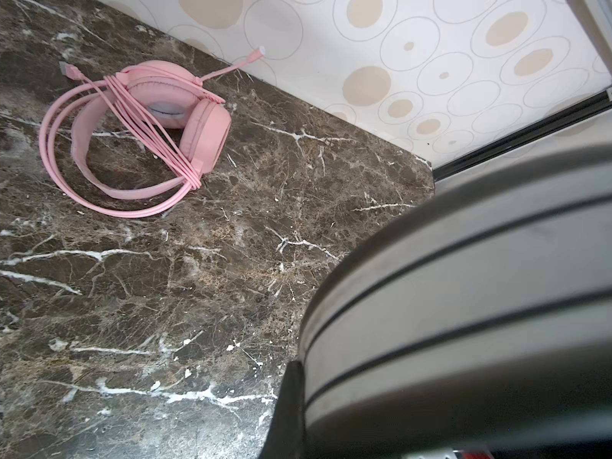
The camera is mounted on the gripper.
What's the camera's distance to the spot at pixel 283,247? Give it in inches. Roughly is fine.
19 in

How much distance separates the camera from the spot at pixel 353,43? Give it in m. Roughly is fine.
0.47 m

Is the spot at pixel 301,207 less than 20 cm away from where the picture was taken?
No

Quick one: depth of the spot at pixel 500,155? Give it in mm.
717 mm

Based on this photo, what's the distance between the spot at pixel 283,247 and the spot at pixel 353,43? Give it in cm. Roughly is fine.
38 cm

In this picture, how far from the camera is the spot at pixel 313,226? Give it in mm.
530 mm

